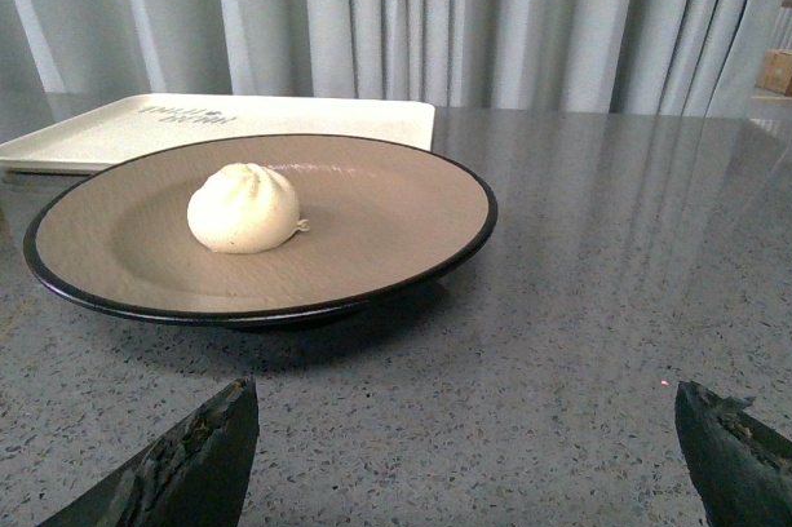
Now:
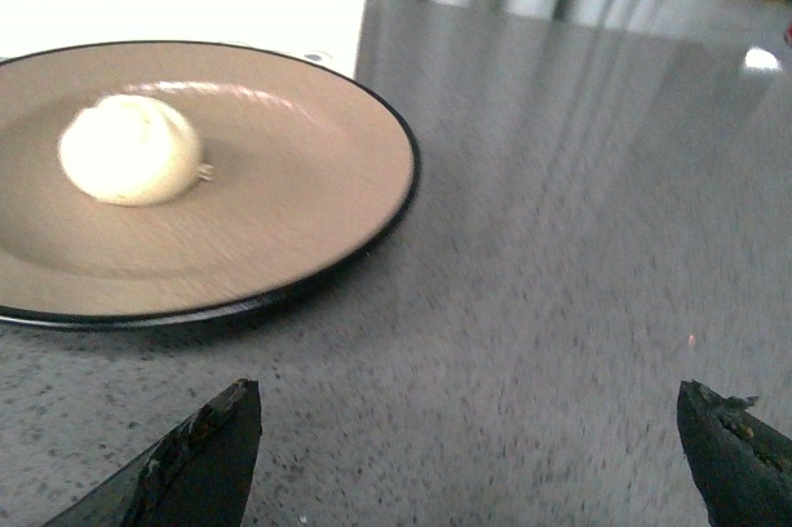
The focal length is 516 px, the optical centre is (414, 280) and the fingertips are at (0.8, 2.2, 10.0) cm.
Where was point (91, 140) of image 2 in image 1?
[212, 195]
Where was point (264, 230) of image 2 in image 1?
[353, 267]
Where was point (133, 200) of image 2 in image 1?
[242, 247]
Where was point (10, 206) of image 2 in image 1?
[144, 255]
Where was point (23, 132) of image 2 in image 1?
[158, 203]
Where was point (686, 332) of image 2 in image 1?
out of view
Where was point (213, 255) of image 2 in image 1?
[308, 286]
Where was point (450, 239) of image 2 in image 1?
[529, 283]
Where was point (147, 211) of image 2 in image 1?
[253, 256]
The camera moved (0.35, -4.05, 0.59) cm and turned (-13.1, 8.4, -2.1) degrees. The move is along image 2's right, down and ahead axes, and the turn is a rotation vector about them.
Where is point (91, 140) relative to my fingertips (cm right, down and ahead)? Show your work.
Match in image 1: (212, 195)
Lens distortion: small
Without the rotation = (212, 195) rotated by (13.1, -8.4, 2.1) degrees = (106, 44)
Parallax in y = 44 - 140 = -96 px
Pixels from centre = 44 - 280 = -236 px
Depth = (focal length * move down - pixels from centre * move ahead) / parallax = (516 * (-4.05) - (-236) * 0.59) / (-96) = (-2089.8 - (-139.24)) / (-96) = -1950.56 / (-96) = 20.3 cm
Right of the camera ≈ -12.9 cm
Down from the camera ≈ -5.6 cm
Offset = (right, down, depth) - fingertips = (-12.9, -5.6, 20.3) - (0.8, 2.2, 10.0) = (-13.7, -7.8, 10.3) cm
If I closed now, would that point be between the fingertips? no
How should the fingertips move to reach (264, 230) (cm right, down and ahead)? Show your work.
Match in image 1: (353, 267)
Lens distortion: small
Without the rotation = (353, 267) rotated by (13.1, -8.4, 2.1) degrees = (273, 140)
Parallax in y = 140 - 230 = -90 px
Pixels from centre = 140 - 280 = -140 px
Depth = (focal length * move down - pixels from centre * move ahead) / parallax = (516 * (-4.05) - (-140) * 0.59) / (-90) = (-2089.8 - (-82.6)) / (-90) = -2007.2 / (-90) = 22.3 cm
Right of the camera = (x - centre x) * depth / focal length = (264 - 414) * 22.3 / 516 = -6.5 cm
Down from the camera = (y - centre y) * depth / focal length = (230 - 280) * 22.3 / 516 = -2.2 cm
Offset = (right, down, depth) - fingertips = (-6.5, -2.2, 22.3) - (0.8, 2.2, 10.0) = (-7.3, -4.4, 12.3) cm
If I closed now, would that point be between the fingertips? no
